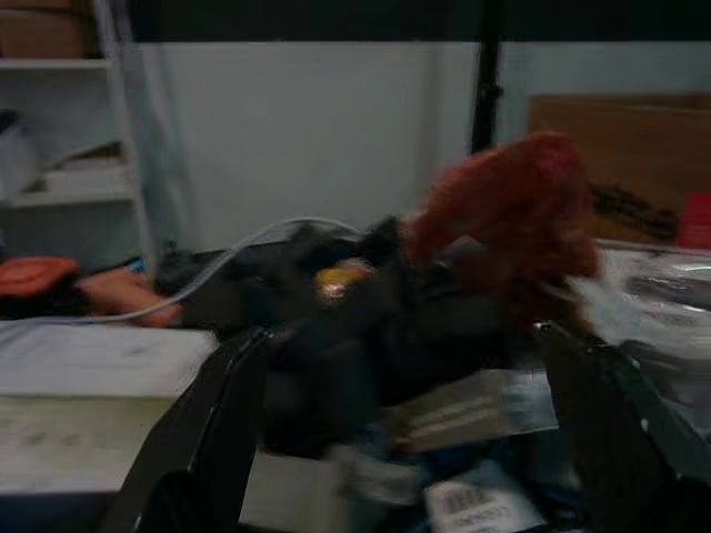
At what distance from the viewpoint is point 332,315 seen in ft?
0.609

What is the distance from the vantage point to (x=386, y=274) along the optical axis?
256 mm

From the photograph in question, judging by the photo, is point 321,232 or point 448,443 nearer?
point 448,443

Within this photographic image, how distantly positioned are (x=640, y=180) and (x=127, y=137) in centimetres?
122.0

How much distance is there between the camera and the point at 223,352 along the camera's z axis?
0.092 meters

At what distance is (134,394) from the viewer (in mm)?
223

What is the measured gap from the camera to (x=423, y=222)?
238 mm

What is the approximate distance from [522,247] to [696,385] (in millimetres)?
107

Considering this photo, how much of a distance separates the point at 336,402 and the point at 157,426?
0.108 metres

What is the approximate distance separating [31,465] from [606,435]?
230 millimetres

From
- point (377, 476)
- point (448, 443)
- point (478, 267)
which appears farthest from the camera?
point (478, 267)

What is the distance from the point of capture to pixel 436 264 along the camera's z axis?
252mm

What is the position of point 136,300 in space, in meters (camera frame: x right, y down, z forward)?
(-0.198, 0.033, 0.388)

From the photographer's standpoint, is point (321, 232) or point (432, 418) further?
point (321, 232)

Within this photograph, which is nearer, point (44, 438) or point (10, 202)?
point (44, 438)

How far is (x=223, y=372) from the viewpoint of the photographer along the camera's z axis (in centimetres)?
8.4

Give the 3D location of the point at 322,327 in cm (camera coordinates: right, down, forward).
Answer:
(-1.7, 2.6, 18.0)

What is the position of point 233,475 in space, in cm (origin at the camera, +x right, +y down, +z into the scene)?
(-2.3, 3.7, 7.8)

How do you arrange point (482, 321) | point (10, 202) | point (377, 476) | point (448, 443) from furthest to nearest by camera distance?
point (10, 202)
point (482, 321)
point (448, 443)
point (377, 476)

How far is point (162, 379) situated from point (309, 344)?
0.340ft

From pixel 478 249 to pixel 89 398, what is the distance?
21.1cm

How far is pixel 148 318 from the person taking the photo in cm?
29.9

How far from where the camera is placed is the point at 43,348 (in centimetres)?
24.3
